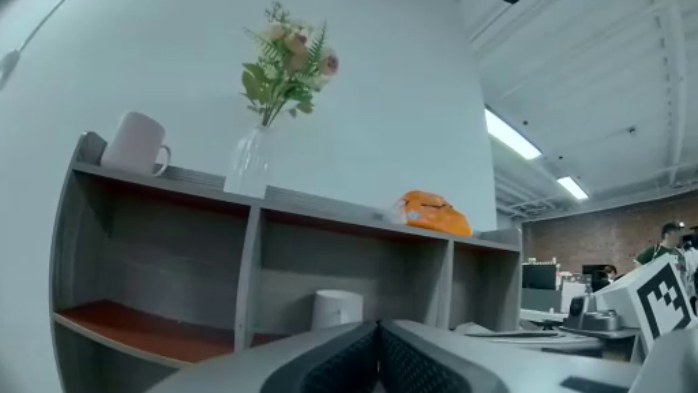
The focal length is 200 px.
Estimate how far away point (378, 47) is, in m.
0.55
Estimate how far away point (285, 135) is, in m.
0.39
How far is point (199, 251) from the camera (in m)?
0.28
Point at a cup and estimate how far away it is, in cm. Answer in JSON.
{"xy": [340, 309], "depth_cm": 29.3}
